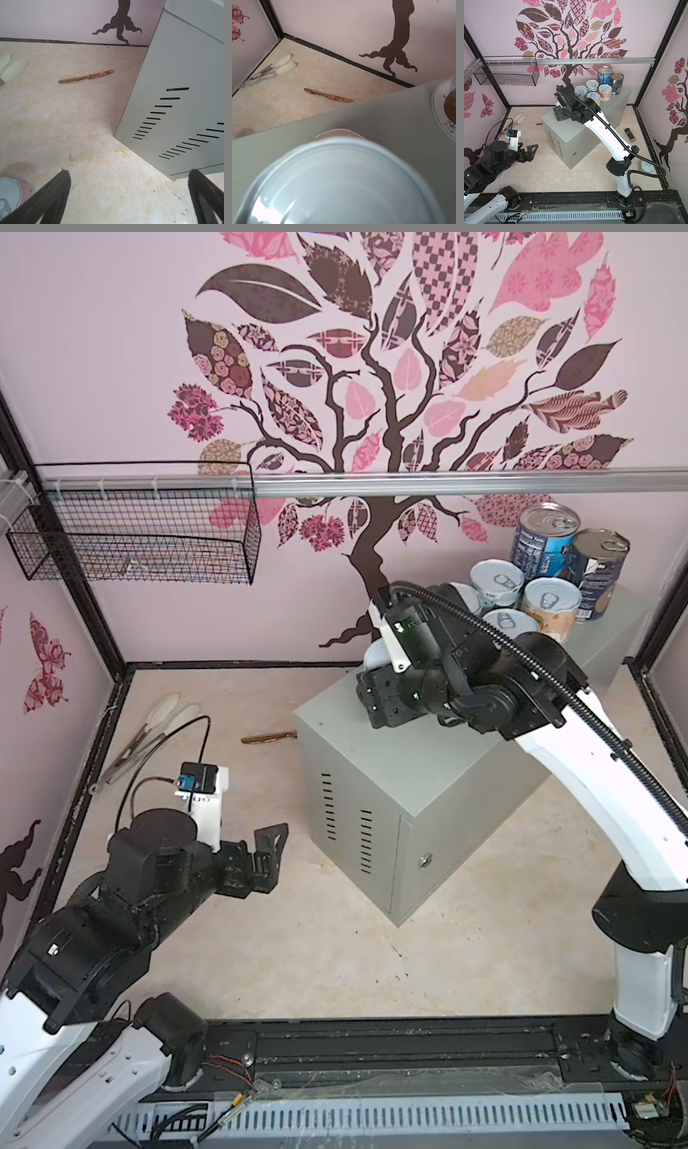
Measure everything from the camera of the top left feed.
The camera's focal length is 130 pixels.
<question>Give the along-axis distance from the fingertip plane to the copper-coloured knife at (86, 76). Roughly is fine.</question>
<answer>41 cm.</answer>
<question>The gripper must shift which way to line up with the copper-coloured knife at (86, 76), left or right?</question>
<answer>Left.</answer>
